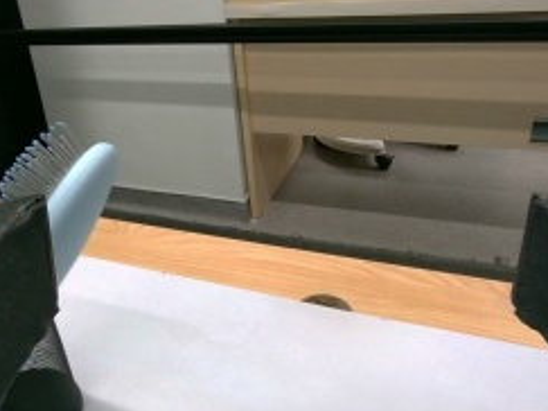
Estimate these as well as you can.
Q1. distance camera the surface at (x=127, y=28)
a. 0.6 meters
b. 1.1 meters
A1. b

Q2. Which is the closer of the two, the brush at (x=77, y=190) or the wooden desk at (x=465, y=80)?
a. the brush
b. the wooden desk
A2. a

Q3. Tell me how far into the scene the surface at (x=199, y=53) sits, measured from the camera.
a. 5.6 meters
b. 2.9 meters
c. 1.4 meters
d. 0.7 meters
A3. c

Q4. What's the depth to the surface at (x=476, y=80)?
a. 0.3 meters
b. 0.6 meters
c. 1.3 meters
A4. c

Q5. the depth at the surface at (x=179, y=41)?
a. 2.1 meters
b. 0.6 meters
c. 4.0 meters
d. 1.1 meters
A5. d

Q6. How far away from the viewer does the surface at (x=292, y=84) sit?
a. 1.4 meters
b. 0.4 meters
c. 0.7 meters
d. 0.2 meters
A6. a

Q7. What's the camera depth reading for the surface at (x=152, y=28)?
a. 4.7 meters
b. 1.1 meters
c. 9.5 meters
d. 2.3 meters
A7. b

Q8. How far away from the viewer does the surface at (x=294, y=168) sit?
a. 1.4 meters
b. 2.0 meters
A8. b

